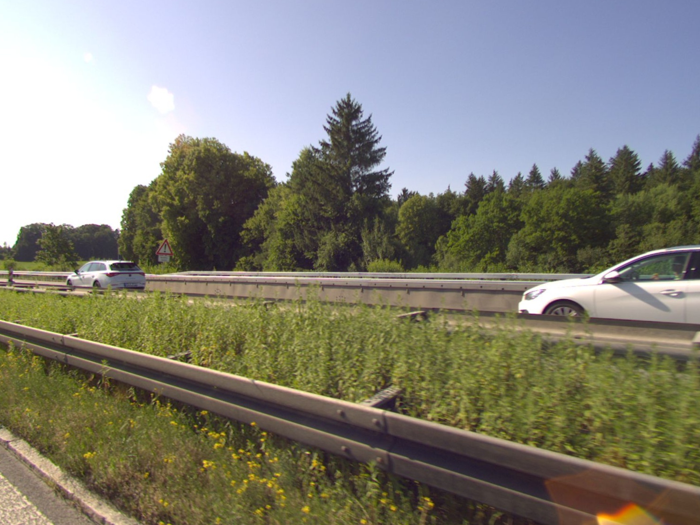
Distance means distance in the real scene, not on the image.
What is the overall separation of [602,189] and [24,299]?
88.1 m

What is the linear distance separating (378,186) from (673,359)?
38525 mm

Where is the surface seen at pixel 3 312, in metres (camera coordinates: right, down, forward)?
(-5.43, 0.76, 6.99)

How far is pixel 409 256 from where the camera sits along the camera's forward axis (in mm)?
35417

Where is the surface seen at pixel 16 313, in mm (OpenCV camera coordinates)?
(-5373, 797, 7195)

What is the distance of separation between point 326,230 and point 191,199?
96.5 feet

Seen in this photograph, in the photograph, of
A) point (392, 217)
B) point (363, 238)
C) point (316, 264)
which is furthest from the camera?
point (316, 264)

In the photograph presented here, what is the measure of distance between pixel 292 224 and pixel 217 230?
20947 millimetres

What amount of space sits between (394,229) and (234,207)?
29.3 m

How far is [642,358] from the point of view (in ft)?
7.90

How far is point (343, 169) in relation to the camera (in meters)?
39.2

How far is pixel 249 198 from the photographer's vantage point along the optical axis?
209 ft

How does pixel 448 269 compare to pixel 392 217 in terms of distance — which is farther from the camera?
pixel 392 217

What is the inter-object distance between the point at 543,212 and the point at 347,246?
47183mm

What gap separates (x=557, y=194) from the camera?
76.7m

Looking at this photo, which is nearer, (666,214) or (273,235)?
(273,235)

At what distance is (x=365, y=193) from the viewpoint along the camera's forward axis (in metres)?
38.2

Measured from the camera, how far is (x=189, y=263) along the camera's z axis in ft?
219

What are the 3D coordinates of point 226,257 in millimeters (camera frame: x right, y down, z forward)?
(-16994, -689, 63361)

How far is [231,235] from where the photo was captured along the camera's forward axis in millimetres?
59846

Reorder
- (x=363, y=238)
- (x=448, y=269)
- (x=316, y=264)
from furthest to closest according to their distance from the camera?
(x=316, y=264) → (x=363, y=238) → (x=448, y=269)

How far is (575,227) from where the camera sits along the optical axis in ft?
240

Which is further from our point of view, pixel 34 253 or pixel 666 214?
pixel 666 214
